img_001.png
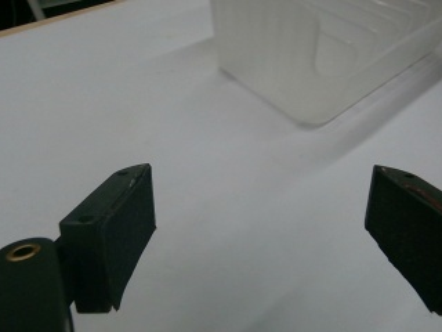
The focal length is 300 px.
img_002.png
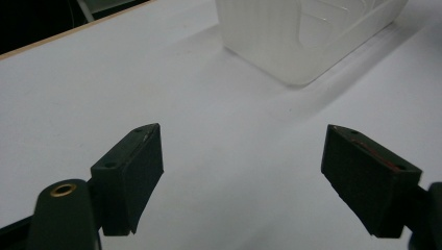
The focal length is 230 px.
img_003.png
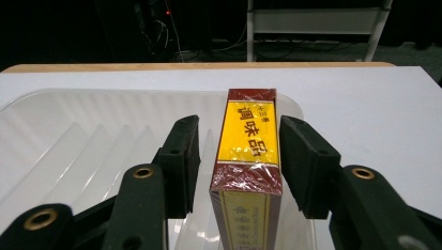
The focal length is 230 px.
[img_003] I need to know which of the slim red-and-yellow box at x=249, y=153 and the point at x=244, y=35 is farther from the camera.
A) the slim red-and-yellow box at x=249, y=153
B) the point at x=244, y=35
B) the point at x=244, y=35

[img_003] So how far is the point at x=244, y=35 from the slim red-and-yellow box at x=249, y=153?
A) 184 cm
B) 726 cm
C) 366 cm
A) 184 cm

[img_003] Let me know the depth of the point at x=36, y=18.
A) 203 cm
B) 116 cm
B) 116 cm

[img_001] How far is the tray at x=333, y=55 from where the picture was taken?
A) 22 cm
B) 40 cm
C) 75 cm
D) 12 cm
A) 22 cm

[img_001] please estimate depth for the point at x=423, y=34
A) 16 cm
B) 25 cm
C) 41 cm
B) 25 cm

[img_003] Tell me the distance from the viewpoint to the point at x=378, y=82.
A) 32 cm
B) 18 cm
A) 32 cm

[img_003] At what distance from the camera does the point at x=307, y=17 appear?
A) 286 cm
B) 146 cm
B) 146 cm

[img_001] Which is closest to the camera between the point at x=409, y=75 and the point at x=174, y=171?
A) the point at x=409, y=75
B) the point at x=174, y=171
B) the point at x=174, y=171

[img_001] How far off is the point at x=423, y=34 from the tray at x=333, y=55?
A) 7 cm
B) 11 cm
B) 11 cm

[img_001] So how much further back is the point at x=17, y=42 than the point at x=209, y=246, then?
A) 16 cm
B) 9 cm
A) 16 cm

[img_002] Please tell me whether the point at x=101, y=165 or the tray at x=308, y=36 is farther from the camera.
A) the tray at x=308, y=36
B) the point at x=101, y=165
A) the tray at x=308, y=36

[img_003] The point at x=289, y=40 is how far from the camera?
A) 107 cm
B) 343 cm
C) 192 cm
C) 192 cm

